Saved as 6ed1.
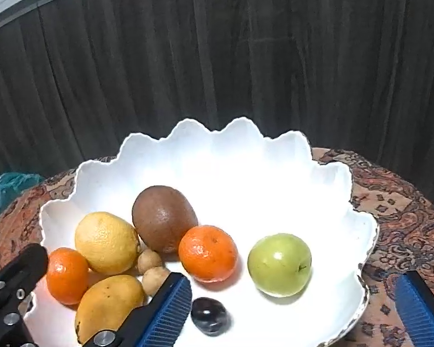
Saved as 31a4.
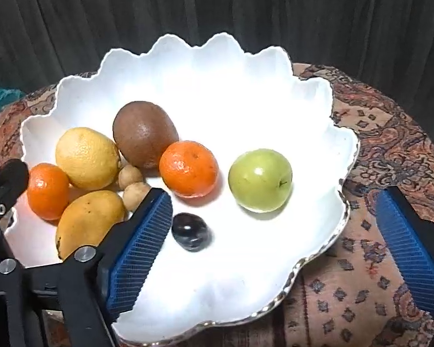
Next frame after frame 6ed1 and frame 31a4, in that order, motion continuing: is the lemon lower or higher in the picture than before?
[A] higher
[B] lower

A

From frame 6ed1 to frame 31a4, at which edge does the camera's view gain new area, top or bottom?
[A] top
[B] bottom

B

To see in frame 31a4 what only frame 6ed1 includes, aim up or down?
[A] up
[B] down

A

